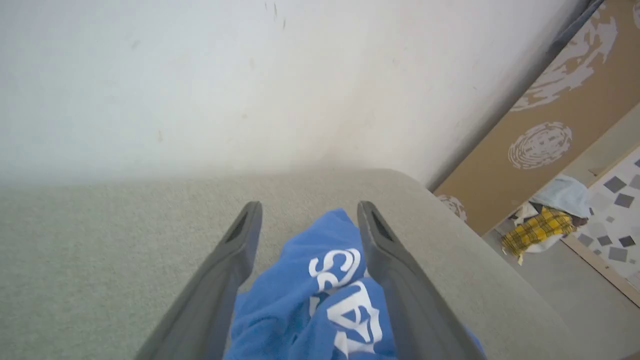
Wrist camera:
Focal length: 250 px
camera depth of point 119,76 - 11.5 inches
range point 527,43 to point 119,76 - 34.8 inches
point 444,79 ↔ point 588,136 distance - 16.6 inches
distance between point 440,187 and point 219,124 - 32.9 inches
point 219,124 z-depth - 15.6 inches
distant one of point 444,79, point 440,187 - point 440,187
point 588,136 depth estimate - 23.6 inches
